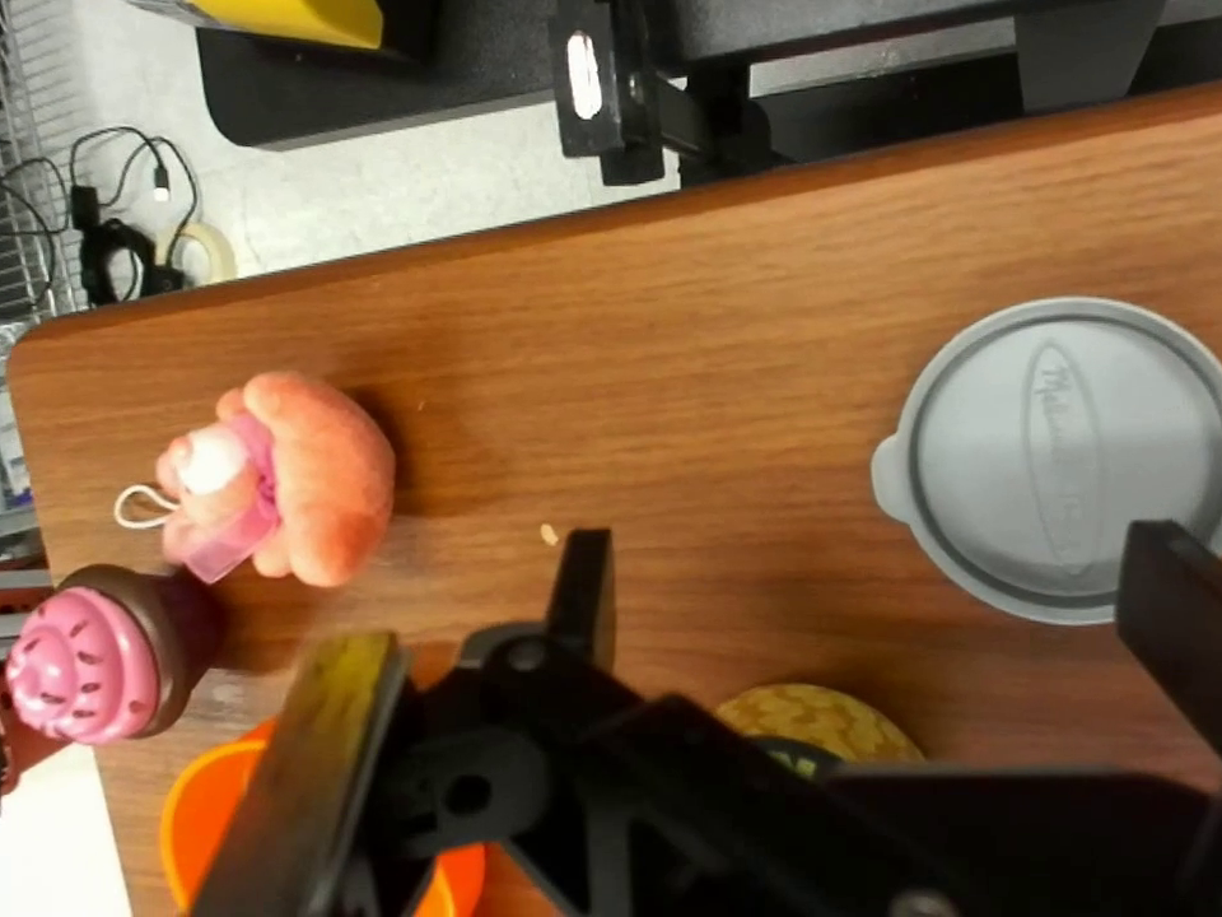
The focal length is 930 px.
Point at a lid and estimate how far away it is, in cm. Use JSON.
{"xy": [1074, 431], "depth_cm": 18.5}
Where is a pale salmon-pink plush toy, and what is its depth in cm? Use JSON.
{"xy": [276, 475], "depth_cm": 23.2}
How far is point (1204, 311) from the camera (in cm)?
17.6
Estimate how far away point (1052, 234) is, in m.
0.183
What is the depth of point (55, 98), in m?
1.213
